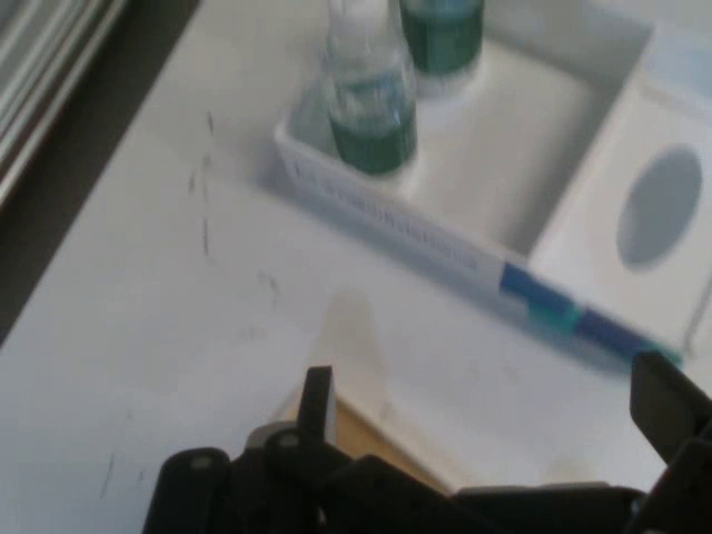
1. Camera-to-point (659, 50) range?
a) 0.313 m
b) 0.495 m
b
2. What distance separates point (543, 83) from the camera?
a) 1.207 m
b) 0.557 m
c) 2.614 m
b
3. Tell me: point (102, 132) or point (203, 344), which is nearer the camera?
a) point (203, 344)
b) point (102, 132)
a
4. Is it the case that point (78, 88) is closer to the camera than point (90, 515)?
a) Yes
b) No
b
